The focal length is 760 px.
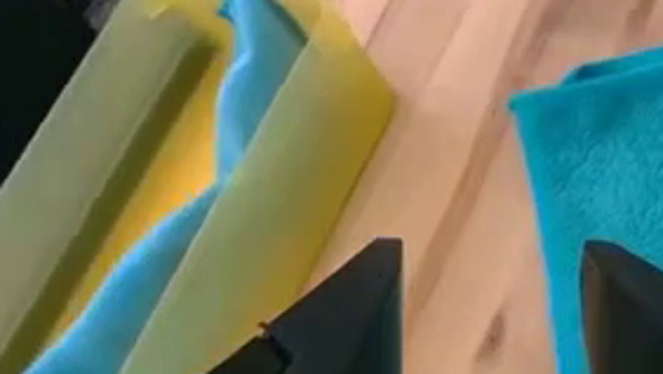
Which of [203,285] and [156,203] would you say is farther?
[156,203]

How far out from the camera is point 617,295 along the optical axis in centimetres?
8.5

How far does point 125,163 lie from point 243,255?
17.8cm

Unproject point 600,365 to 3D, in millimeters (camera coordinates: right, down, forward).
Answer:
(34, 22, 93)

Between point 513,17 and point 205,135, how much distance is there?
0.653 feet

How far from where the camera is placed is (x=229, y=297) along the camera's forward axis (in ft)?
1.079

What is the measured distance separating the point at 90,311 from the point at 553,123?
0.744 ft

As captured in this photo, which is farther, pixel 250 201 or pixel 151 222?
pixel 151 222

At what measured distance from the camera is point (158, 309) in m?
0.306

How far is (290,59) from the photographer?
0.343m

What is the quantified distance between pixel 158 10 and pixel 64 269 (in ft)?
0.530

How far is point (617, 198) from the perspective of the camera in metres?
0.264

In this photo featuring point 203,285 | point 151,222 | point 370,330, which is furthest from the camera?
point 151,222

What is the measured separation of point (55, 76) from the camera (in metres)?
2.550

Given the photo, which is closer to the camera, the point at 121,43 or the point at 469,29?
the point at 469,29

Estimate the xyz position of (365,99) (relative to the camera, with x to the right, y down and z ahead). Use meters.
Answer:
(0.016, -0.041, 0.354)

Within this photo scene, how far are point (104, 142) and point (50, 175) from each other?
35 mm

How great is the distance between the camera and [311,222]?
0.351 metres

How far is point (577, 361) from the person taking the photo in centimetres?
25.0

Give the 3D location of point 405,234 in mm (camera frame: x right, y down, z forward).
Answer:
(33, 20, 331)

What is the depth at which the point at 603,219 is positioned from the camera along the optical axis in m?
0.265

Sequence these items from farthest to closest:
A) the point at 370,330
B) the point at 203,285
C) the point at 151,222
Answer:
the point at 151,222 > the point at 203,285 > the point at 370,330

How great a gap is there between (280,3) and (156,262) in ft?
0.427
